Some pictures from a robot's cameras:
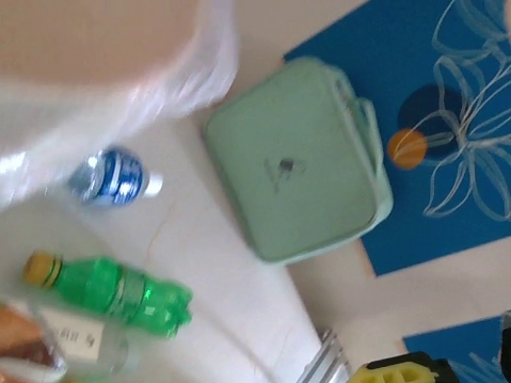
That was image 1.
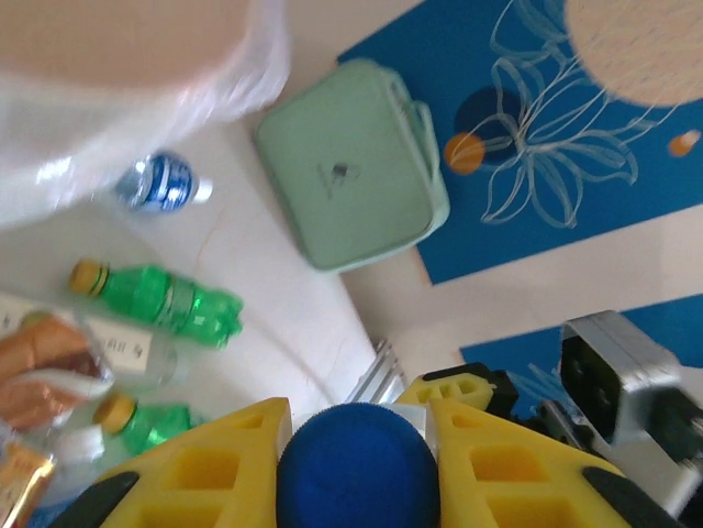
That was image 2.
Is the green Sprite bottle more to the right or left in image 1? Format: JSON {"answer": "left"}
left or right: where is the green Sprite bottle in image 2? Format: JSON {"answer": "left"}
